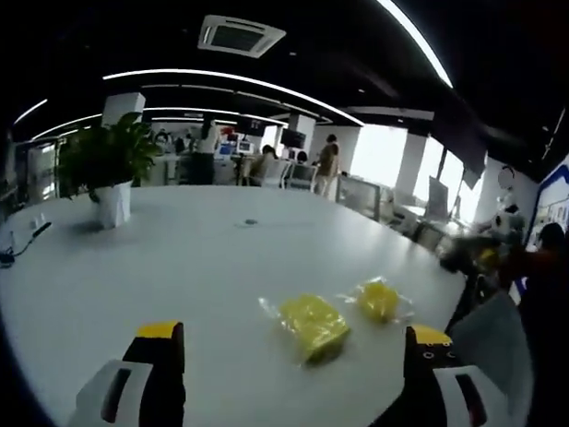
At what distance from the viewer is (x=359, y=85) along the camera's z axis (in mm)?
2822

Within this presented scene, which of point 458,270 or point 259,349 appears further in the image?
point 458,270

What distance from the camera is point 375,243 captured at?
636 millimetres

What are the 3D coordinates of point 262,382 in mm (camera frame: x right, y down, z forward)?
(-29, 193, 162)

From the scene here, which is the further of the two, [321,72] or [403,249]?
[321,72]

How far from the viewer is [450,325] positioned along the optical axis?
0.268m

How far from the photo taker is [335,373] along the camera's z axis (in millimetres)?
183

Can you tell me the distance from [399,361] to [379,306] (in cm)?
11.3

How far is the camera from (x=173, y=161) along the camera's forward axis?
274.4 cm

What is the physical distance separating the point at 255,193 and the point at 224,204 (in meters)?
0.258

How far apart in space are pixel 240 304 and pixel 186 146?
3074 mm

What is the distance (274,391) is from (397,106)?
14.147 feet

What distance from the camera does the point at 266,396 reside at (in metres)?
0.145

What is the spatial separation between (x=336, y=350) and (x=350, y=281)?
7.69 inches

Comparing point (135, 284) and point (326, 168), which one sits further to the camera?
point (326, 168)

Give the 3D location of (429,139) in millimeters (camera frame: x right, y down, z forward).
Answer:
(3068, -1702, 3149)

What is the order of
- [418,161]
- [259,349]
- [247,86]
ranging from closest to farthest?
1. [259,349]
2. [418,161]
3. [247,86]

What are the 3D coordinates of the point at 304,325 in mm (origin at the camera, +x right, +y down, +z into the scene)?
(25, 145, 225)

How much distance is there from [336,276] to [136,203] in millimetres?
675

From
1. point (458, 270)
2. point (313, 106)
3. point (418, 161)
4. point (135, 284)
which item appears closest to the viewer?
point (135, 284)

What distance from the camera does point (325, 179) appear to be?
10.632ft

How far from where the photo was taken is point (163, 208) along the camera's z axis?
0.546 metres

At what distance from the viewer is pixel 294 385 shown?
0.538 feet
